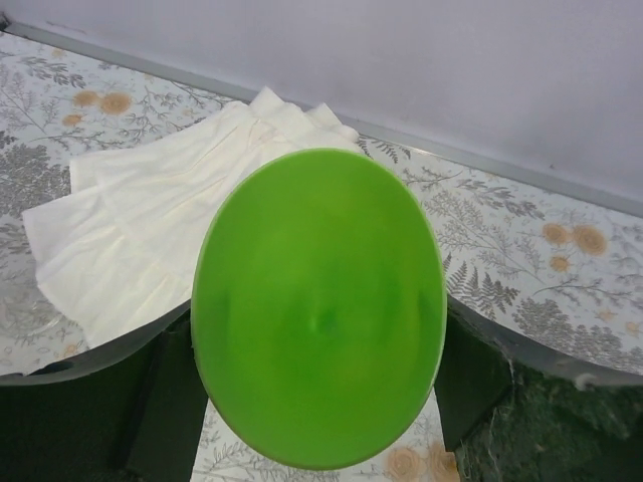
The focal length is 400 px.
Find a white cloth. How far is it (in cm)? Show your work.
Location: (117, 243)
Opposite edges: (49, 298), (279, 99)
Size in the image = sqrt((279 - 49)^2 + (298 - 99)^2) = 304 px
Physical size ≈ 30.9 cm
Distance = focal length * physical size / size in the image = 400 * 30.9 / 304 = 40.7 cm
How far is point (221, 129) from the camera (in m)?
0.43
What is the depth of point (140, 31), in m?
0.52
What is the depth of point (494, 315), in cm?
40.5
